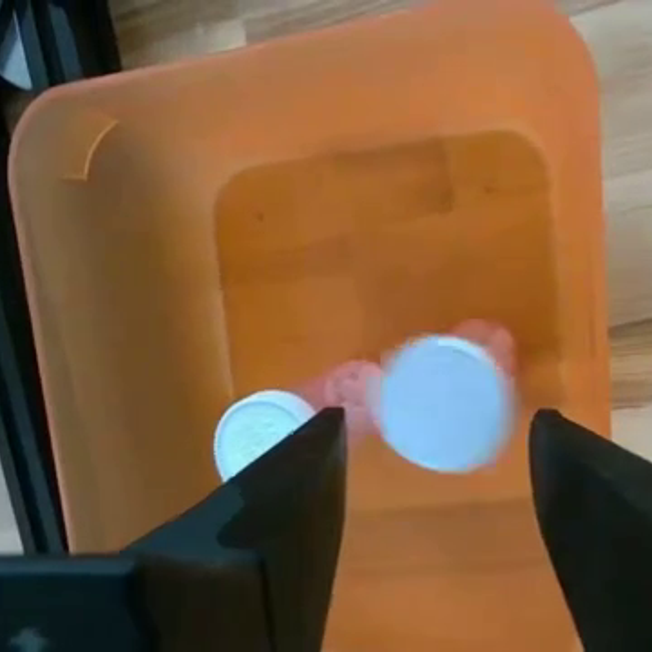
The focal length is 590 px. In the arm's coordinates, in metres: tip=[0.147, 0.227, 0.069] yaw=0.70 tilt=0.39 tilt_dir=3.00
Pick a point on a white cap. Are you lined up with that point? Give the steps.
White cap: at (439, 402)
Where the gripper would land: (444, 427)
Error right in the image ≈ -0.001 m
Error up in the image ≈ 0.005 m
Image right, in the arm's axes = (cos(yaw), sin(yaw)) = (cos(0.70), sin(0.70)) = (0.765, 0.644)
Image up, in the arm's axes = (-sin(yaw), cos(yaw)) = (-0.644, 0.765)
Move = error right * image right + error up * image up = -0.001 * (0.765, 0.644) + 0.005 * (-0.644, 0.765) = (-0.004, 0.003) m
New position = tip + move = (0.147, 0.227) + (-0.004, 0.003) = (0.143, 0.230) m
Distance to move = sqrt((-0.004)^2 + 0.003^2) = 0.005 m
Lined up (within 0.02 m)? 0.005 < 0.02, so yes
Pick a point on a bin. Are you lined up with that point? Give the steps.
Bin: at (145, 272)
Where the gripper would land: (444, 427)
Error right in the image ≈ -0.093 m
Error up in the image ≈ 0.032 m
Image right, in the arm's axes = (cos(yaw), sin(yaw)) = (cos(0.70), sin(0.70)) = (0.765, 0.644)
Image up, in the arm's axes = (-sin(yaw), cos(yaw)) = (-0.644, 0.765)
Move = error right * image right + error up * image up = -0.093 * (0.765, 0.644) + 0.032 * (-0.644, 0.765) = (-0.092, -0.035) m
New position = tip + move = (0.147, 0.227) + (-0.092, -0.035) = (0.055, 0.192) m
Distance to move = sqrt((-0.092)^2 + (-0.035)^2) = 0.098 m
Lined up (within 0.02 m)? 0.098 >= 0.02, so no
